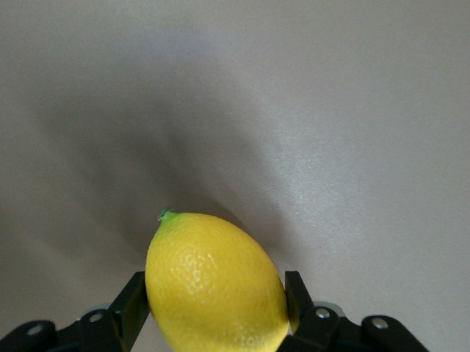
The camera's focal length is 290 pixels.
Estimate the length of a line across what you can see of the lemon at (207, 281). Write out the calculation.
Physical size ~ 6.4 cm
Edges: (145, 281), (280, 281)
Apparent size = 280 - 145 = 135 px
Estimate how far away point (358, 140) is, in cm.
15.2
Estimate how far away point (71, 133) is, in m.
0.153
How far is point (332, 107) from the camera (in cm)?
15.0
